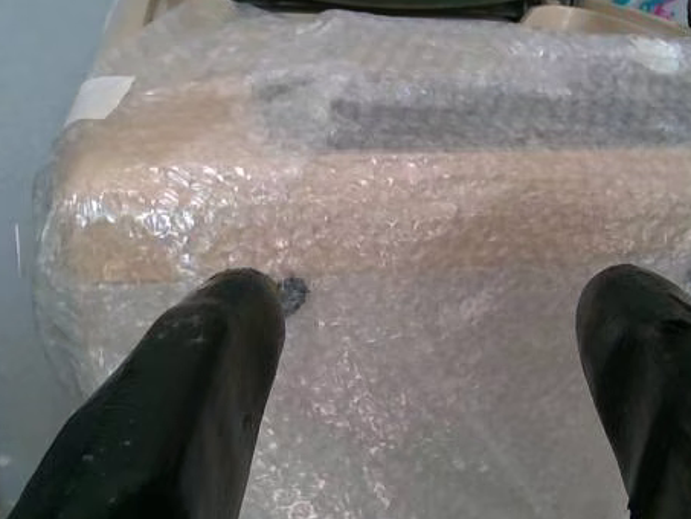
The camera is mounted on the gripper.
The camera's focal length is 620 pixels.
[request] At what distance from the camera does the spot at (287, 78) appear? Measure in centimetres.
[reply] It's roughly 33.4cm from the lens.
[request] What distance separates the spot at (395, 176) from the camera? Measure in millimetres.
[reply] 306mm, roughly.
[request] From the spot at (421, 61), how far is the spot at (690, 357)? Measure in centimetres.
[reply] Looks like 30.7cm.
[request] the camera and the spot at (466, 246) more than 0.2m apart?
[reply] Yes.
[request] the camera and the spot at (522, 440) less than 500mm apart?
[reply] Yes.
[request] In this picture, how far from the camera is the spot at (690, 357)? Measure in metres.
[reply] 0.067m or so.
